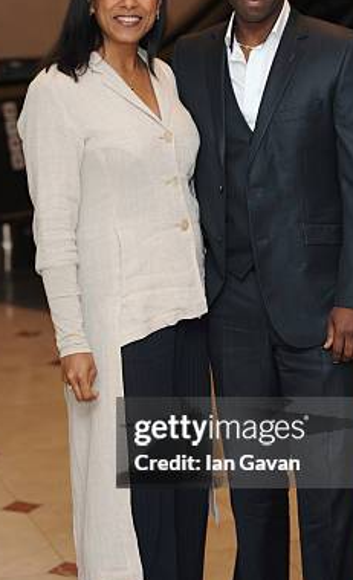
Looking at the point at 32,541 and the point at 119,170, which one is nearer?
the point at 119,170

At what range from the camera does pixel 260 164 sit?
148 inches

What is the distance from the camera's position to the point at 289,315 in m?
3.79

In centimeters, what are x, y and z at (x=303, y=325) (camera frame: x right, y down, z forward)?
(30, 8, 379)

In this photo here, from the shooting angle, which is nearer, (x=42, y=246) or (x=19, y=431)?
(x=42, y=246)

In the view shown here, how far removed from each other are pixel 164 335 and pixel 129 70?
0.62m

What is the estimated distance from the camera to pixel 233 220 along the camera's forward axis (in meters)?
3.83

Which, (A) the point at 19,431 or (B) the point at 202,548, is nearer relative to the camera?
(B) the point at 202,548

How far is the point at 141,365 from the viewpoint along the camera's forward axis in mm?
3693

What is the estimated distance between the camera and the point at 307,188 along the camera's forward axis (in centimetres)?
375

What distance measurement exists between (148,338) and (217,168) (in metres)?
0.45

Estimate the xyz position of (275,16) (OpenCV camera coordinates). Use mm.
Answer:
(233, -643, 3756)

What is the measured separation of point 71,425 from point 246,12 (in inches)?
40.8

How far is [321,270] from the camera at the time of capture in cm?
379

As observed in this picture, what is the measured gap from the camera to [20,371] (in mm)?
7540

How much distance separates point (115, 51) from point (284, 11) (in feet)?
1.44

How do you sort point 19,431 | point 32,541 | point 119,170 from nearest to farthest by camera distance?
point 119,170 → point 32,541 → point 19,431

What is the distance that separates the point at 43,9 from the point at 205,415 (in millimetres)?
8974

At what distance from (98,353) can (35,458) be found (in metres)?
2.56

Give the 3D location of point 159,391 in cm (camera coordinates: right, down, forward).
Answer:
(-4, 24, 373)

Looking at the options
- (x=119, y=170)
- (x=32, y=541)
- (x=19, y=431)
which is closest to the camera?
(x=119, y=170)

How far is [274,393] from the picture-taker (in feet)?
12.9

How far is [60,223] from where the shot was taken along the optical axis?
3.58 metres
